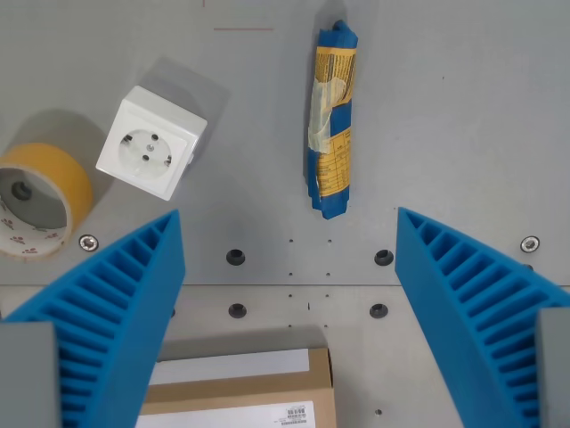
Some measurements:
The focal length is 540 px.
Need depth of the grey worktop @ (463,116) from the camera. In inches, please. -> 17.9 inches
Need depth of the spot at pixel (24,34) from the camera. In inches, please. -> 16.6 inches
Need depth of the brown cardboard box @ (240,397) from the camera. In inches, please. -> 19.8 inches
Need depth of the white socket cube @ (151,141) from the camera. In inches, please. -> 16.7 inches
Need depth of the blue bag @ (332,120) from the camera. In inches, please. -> 16.7 inches
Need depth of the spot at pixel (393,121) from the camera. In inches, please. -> 17.9 inches
